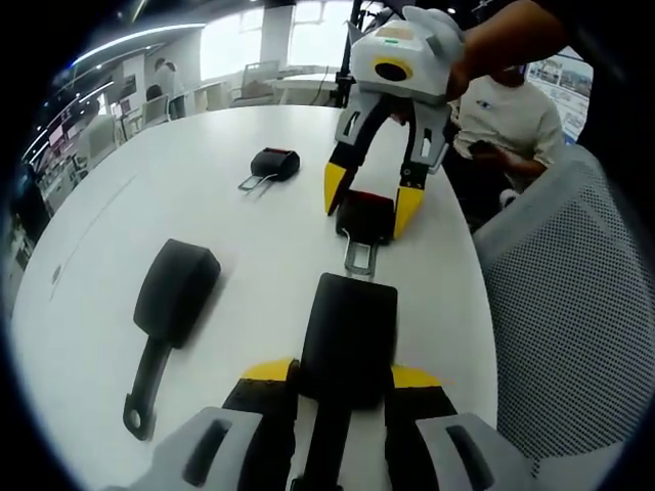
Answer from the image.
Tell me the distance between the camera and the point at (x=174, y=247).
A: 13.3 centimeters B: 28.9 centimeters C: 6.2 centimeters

A

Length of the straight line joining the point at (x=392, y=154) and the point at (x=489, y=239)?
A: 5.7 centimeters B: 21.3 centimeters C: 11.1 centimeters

B

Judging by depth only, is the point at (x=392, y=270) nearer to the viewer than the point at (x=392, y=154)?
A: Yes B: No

A

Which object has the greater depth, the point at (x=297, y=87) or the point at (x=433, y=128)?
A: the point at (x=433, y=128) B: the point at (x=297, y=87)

B

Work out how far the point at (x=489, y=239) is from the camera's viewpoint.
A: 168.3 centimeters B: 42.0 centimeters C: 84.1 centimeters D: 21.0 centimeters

D

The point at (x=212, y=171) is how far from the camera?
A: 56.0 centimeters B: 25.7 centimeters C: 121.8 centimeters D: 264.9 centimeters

B

